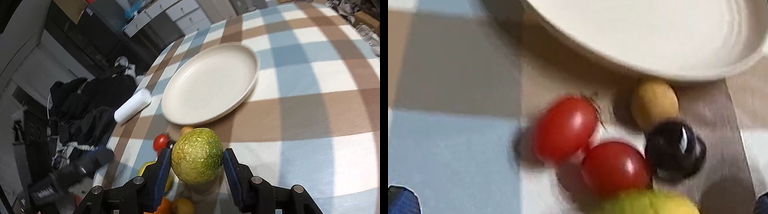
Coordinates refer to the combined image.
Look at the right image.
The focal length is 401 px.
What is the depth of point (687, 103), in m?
0.23
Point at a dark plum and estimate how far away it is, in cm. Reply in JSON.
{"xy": [675, 152], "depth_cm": 17.0}
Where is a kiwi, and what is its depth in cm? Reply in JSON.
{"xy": [653, 101], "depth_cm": 20.1}
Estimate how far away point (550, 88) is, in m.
0.21
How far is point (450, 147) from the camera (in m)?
0.18
